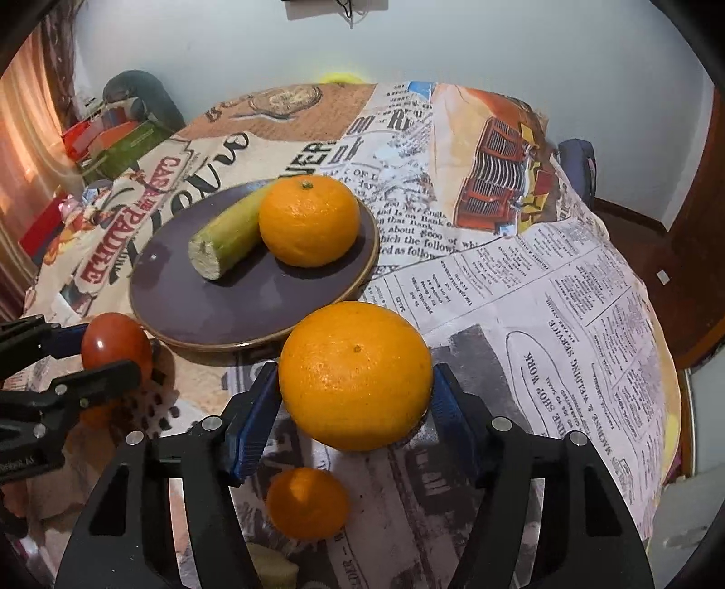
> which way does the tomato at 119,340 need to move to get to the round orange at 356,367? left or right?
right
> Compared with the tomato at 119,340, is the round purple plate at 263,297 further right or left in the photo?
right
> Would getting the tomato at 119,340 to the round purple plate at 263,297 involve moving it closer to the camera or farther from the camera?
farther
> The small orange at 308,215 is the destination. Which way should the tomato at 119,340 be pushed: left or right?
right
> The round purple plate at 263,297 is the goal; which way does the round orange at 356,367 move relative to the camera: farther or closer?
farther
